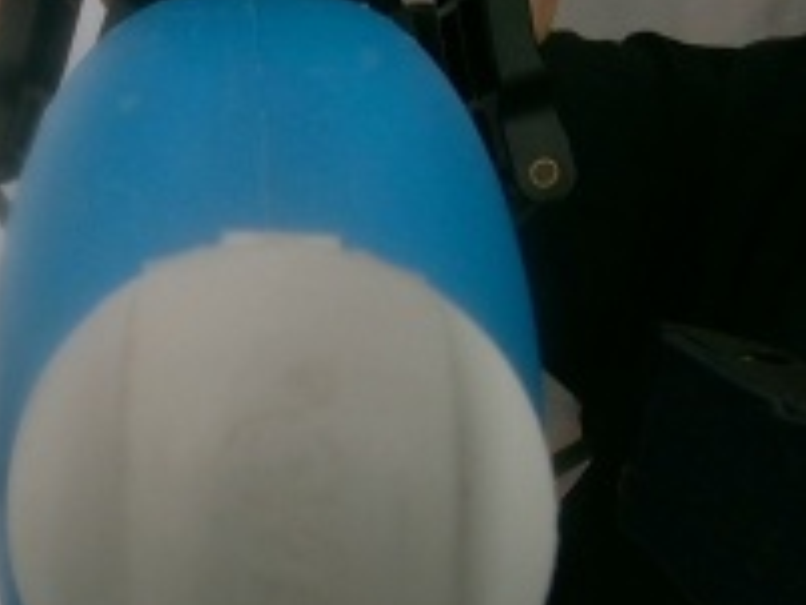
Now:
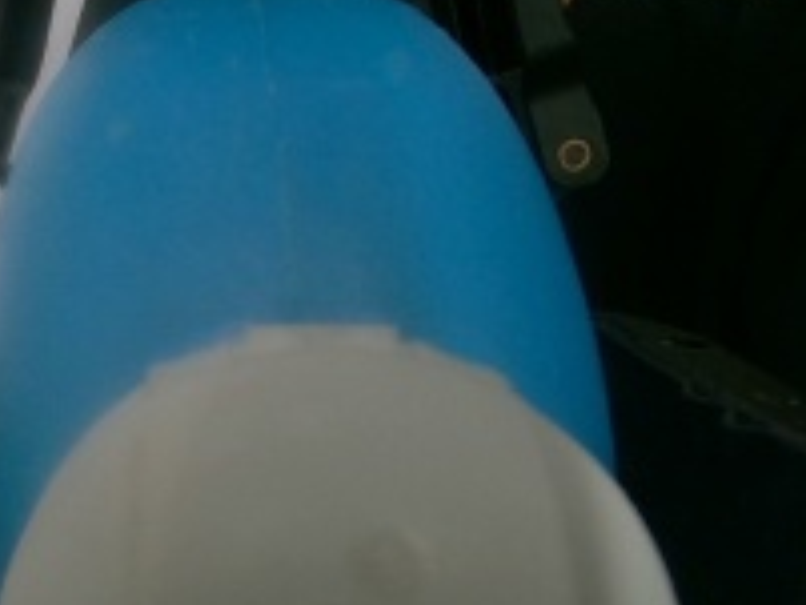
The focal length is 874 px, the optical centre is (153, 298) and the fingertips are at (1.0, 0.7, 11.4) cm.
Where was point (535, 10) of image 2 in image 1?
[509, 40]
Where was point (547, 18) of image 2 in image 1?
[520, 48]
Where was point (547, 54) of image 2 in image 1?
[519, 79]
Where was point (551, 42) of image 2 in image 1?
[523, 69]
